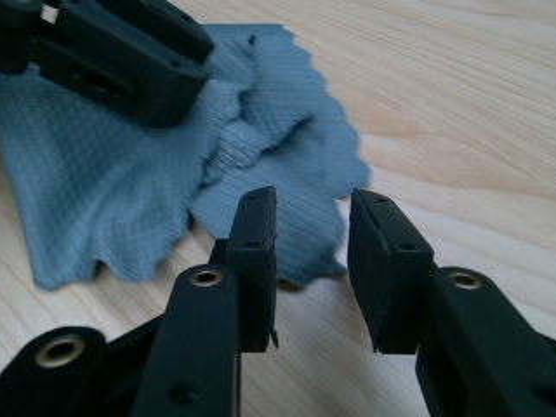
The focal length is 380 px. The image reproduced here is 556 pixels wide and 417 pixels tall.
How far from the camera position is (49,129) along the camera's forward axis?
0.412 feet

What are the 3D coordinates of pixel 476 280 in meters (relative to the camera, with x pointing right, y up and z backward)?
(0.035, -0.013, -0.066)

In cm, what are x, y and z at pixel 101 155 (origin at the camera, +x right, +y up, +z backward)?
(-6.1, 1.8, -13.0)

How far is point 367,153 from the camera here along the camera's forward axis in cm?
14.0

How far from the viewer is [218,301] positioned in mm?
62

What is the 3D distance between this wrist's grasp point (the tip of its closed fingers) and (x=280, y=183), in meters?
0.017

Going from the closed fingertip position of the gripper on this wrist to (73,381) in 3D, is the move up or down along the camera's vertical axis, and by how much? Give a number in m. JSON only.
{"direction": "down", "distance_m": 0.017}

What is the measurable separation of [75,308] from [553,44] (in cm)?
22.3

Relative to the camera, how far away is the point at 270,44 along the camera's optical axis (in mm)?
170

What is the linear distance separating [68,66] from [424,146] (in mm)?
117

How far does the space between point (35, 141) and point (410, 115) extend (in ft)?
0.448

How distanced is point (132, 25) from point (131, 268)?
0.230 ft

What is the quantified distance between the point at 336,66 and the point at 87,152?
10.9 cm

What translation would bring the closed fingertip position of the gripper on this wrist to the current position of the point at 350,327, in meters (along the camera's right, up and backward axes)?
(0.010, -0.027, 0.006)

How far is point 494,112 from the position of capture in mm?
150

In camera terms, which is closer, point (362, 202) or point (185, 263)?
point (362, 202)

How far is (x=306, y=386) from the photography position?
9.9 cm

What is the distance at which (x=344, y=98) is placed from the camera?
0.157m

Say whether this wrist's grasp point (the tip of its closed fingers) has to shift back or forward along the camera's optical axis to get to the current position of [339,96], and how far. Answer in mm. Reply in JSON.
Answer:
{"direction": "forward", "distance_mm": 45}

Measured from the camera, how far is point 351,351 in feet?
0.338

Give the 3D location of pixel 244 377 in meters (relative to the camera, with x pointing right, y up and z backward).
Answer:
(-0.009, -0.045, -0.101)

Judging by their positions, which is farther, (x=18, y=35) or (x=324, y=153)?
(x=324, y=153)

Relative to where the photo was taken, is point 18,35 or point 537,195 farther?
point 537,195

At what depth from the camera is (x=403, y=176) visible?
0.441 ft

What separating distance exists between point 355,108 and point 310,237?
74 millimetres

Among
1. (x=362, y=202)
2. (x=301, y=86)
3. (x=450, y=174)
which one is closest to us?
(x=362, y=202)

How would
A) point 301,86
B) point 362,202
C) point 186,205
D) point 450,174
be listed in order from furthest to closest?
point 301,86
point 450,174
point 186,205
point 362,202
